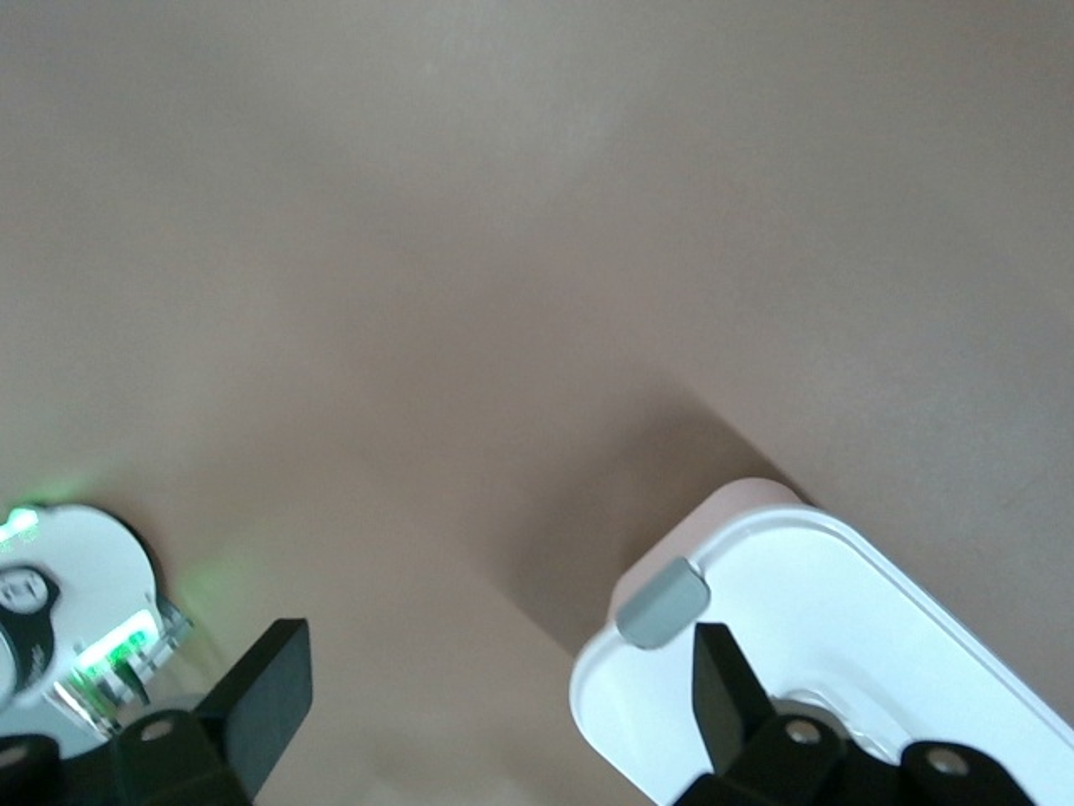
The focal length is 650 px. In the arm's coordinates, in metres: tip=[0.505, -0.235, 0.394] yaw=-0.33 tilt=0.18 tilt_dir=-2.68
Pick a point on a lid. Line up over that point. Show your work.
Lid: pixel (836, 633)
Spot straight below the gripper: (588, 383)
Gap right in the picture ≈ 0.166 m
Gap up in the picture ≈ -0.135 m
Picture right, in the arm's axes = (cos(yaw), sin(yaw)) = (cos(-0.33), sin(-0.33)) = (0.946, -0.324)
Picture up, in the arm's axes = (-sin(yaw), cos(yaw)) = (0.324, 0.946)
Move = gap right × picture right + gap up × picture up = 0.166 × (0.946, -0.324) + (-0.135) × (0.324, 0.946) = (0.113, -0.181) m
New position = tip + move = (0.505, -0.235) + (0.113, -0.181) = (0.618, -0.416) m
Distance to move = √(0.113² + (-0.181)²) = 0.213 m
Already lined up (within 0.02 m)? 0.213 ≥ 0.02, so no
